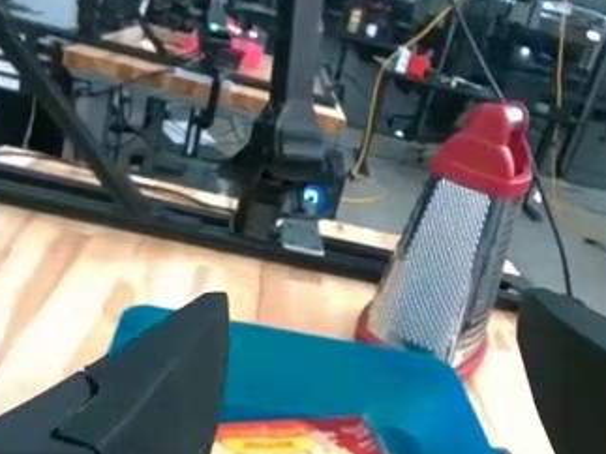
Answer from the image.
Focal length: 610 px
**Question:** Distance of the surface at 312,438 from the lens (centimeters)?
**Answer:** I'd say 43.2 cm.

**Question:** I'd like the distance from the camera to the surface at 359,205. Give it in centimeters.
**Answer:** I'd say 345.2 cm.

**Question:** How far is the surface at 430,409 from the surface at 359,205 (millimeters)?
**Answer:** 2998 mm or so.

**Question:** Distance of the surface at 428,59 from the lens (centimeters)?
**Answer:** About 419.1 cm from the camera.

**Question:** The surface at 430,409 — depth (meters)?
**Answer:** 0.474 m or so.

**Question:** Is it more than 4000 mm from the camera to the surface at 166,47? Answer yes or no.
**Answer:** No

